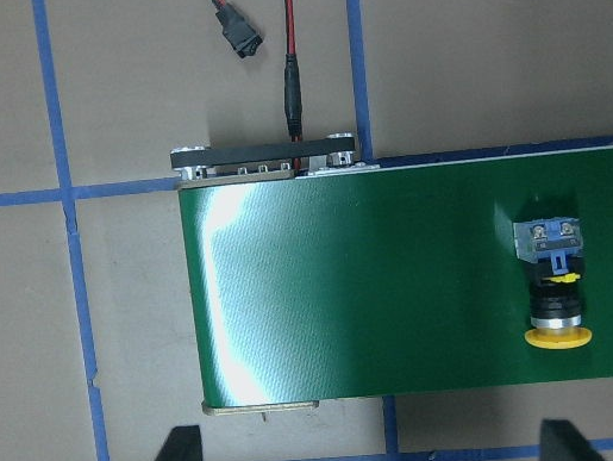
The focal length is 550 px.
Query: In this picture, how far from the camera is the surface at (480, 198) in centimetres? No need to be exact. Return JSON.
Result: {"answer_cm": 35}
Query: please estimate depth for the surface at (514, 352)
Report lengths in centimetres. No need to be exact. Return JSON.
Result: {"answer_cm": 36}
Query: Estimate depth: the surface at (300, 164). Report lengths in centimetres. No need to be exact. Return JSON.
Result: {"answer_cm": 38}
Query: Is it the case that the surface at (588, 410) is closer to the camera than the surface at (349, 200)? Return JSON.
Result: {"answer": false}
